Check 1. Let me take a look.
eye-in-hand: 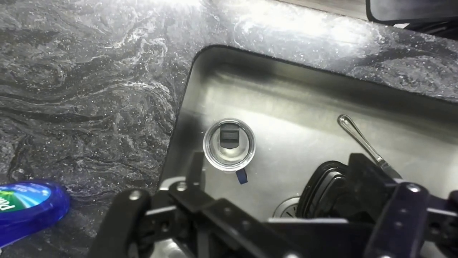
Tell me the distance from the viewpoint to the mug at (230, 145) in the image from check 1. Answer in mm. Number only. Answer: 436
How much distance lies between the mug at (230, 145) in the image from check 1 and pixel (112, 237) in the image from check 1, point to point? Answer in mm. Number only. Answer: 354
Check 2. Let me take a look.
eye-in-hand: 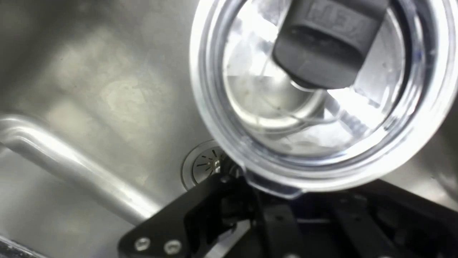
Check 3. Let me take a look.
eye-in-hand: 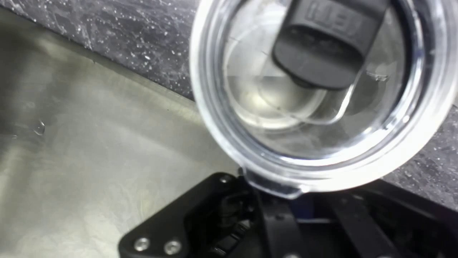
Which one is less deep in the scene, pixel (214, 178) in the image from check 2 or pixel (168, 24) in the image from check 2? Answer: pixel (214, 178) in the image from check 2
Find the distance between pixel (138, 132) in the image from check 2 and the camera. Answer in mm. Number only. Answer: 348
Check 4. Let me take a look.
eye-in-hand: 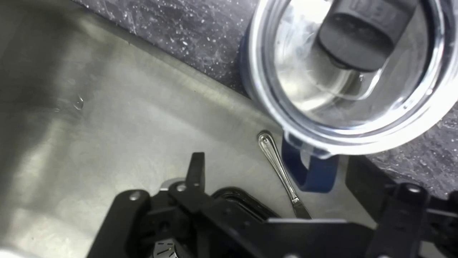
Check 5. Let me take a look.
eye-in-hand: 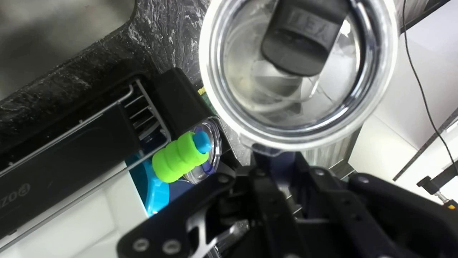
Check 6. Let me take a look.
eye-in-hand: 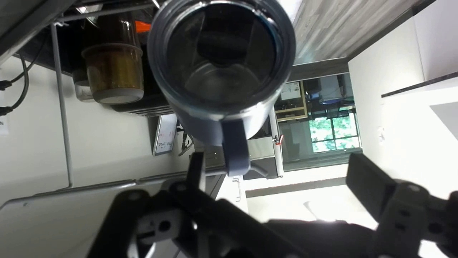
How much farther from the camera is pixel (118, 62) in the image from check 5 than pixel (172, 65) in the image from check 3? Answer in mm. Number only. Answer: 185
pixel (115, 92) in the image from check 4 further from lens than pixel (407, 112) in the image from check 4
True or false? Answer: true
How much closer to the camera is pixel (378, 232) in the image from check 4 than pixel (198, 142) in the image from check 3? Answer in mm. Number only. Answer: 259
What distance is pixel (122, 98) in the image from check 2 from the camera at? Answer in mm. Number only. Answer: 325
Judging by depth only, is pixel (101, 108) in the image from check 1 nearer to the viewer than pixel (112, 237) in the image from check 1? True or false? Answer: false
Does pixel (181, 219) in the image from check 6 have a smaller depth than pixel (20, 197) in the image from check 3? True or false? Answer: true
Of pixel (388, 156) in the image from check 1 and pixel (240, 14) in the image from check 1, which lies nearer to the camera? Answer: pixel (240, 14) in the image from check 1
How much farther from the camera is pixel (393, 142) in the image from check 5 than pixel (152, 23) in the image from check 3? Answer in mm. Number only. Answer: 3377
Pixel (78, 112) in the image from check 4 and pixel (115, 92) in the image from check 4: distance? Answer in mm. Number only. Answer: 61
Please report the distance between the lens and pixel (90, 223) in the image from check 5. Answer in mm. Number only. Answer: 279
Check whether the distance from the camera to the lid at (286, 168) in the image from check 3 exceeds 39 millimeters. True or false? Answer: true
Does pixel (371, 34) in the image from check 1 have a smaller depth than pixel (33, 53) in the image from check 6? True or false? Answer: true
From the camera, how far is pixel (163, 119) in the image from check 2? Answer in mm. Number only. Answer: 342
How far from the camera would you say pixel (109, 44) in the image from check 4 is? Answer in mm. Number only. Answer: 341
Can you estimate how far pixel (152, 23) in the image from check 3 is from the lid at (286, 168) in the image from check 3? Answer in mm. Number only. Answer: 145
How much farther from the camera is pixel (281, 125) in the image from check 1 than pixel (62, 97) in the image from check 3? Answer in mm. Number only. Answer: 209
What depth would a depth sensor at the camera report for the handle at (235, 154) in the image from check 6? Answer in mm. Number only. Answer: 172
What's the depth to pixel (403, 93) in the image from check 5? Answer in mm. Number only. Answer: 2968
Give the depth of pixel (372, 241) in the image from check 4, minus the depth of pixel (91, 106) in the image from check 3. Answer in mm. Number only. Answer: -250
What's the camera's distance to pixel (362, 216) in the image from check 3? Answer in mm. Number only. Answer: 89
